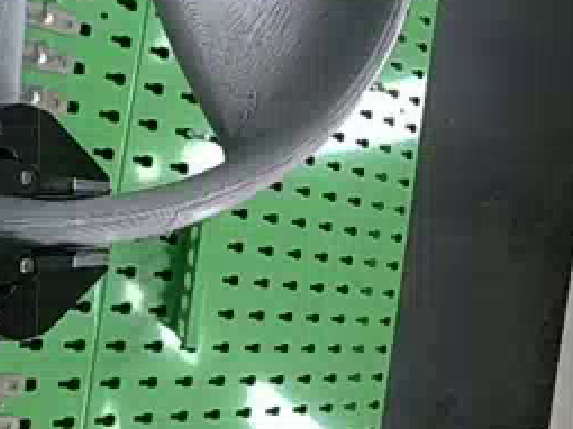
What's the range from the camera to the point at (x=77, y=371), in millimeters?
624 mm.
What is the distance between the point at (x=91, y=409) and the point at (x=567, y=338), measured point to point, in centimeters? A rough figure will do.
117 cm.
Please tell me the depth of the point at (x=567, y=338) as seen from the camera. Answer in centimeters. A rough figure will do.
124 cm.
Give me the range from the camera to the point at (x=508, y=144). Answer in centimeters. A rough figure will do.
107 cm.
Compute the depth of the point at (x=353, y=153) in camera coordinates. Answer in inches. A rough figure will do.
32 in.
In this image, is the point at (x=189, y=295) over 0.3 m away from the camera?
Yes.
